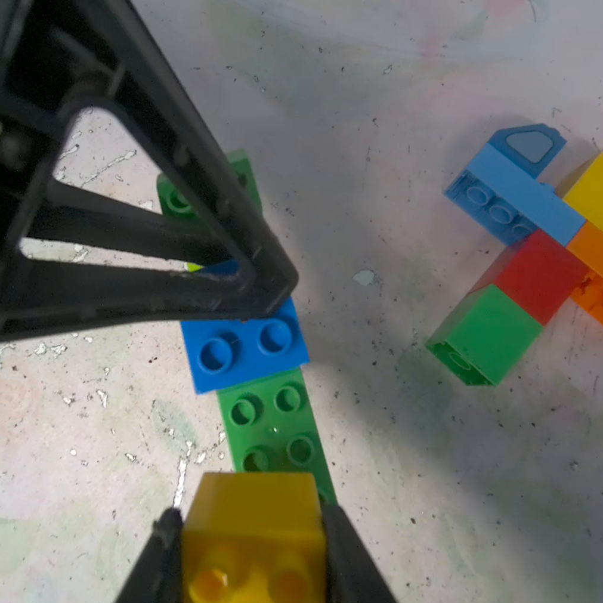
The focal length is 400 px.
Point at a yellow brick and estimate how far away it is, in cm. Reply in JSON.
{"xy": [251, 533], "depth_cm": 8.3}
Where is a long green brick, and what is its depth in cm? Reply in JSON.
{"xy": [266, 411], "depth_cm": 12.1}
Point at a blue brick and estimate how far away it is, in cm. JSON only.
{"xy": [494, 190], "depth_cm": 22.3}
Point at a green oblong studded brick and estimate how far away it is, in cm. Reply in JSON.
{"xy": [485, 334], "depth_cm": 20.6}
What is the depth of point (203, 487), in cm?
10.1
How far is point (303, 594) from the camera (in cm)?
8.1
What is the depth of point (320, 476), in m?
0.121
